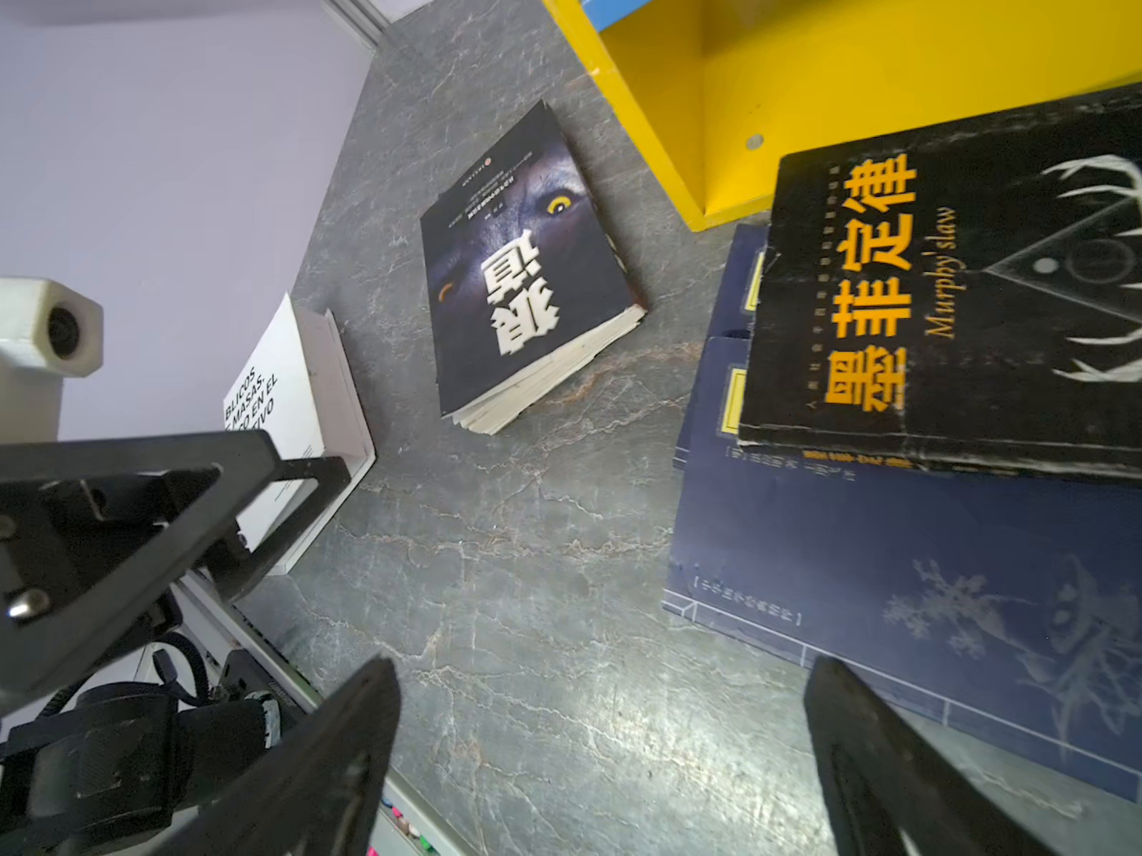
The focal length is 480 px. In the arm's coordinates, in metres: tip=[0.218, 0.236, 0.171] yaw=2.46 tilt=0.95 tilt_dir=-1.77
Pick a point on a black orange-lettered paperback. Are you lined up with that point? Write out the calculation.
Black orange-lettered paperback: pixel (1021, 311)
Spot straight below the gripper: (781, 634)
Gap right in the picture ~ 0.104 m
Gap up in the picture ~ 0.107 m
Picture right, in the arm's axes = (cos(yaw), sin(yaw)) = (cos(2.46), sin(2.46)) = (-0.777, 0.630)
Picture up, in the arm's axes = (-sin(yaw), cos(yaw)) = (-0.630, -0.777)
Move = gap right * picture right + gap up * picture up = 0.104 * (-0.777, 0.630) + 0.107 * (-0.630, -0.777) = (-0.148, -0.018) m
New position = tip + move = (0.218, 0.236) + (-0.148, -0.018) = (0.070, 0.218) m
Distance to move = sqrt((-0.148)**2 + (-0.018)**2) = 0.149 m
Lined up (within 0.02 m)? 0.149 >= 0.02, so no
